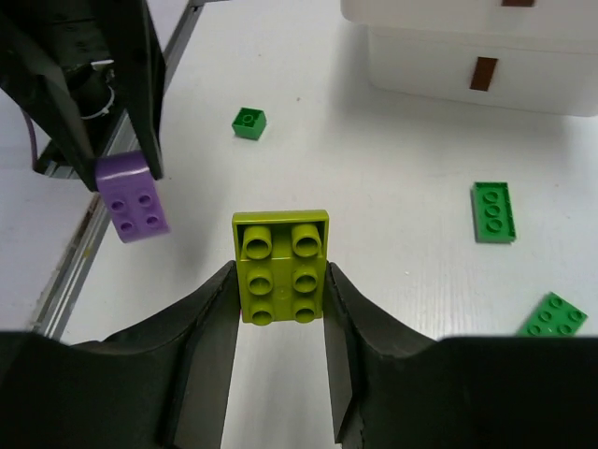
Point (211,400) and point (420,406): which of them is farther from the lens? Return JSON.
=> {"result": "point (211,400)"}
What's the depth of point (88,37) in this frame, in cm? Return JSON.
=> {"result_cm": 19.9}
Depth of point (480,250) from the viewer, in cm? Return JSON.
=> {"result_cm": 35.0}
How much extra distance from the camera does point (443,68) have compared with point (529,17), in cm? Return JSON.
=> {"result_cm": 15.4}
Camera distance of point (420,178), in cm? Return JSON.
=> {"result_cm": 40.0}
